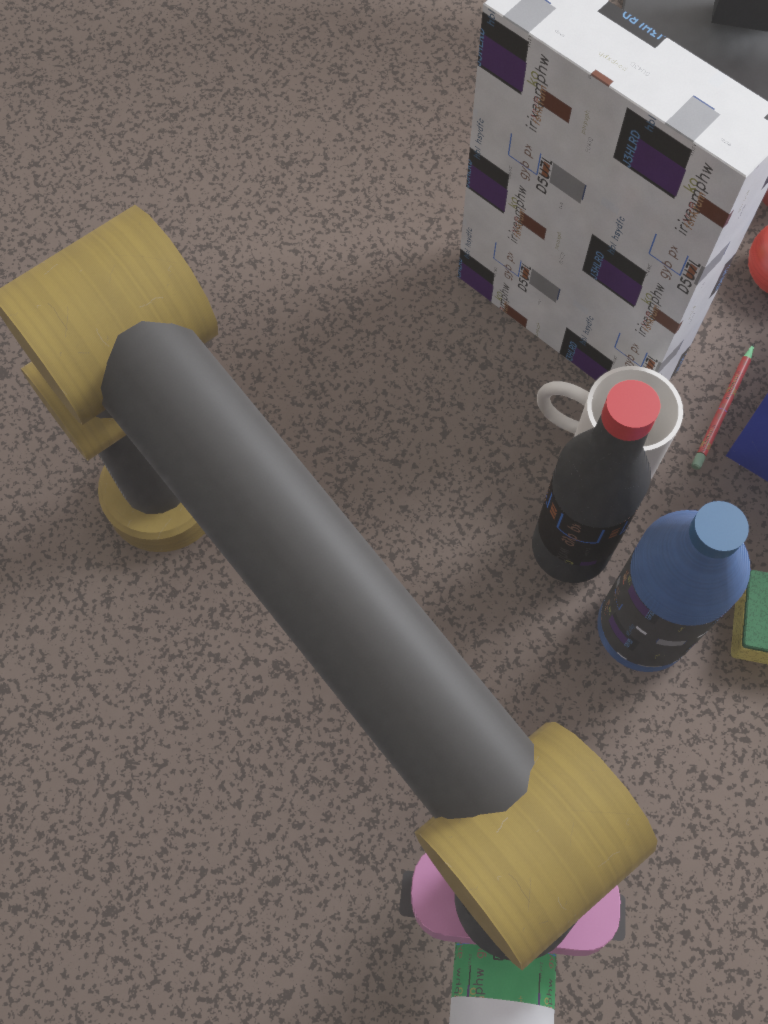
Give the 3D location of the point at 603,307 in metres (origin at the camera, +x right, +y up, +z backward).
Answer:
(0.160, 0.149, -0.793)

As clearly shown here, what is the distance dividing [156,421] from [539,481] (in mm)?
449

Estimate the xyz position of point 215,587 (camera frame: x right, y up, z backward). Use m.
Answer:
(-0.126, -0.056, -0.815)

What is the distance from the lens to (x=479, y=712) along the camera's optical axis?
437 mm

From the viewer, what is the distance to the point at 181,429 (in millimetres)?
449

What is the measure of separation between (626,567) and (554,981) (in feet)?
0.833

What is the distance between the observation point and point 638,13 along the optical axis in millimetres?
1009

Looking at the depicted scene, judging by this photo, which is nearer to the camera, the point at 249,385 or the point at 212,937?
the point at 212,937

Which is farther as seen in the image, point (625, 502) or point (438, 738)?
point (625, 502)

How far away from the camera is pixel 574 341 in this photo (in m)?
0.856

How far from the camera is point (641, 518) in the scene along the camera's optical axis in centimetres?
83.2

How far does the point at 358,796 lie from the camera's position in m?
0.757

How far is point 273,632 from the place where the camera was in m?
0.801

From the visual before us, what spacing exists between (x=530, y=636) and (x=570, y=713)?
2.45 inches

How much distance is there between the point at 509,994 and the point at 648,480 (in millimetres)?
314

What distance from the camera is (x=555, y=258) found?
2.595 feet

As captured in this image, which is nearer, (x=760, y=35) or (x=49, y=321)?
(x=49, y=321)
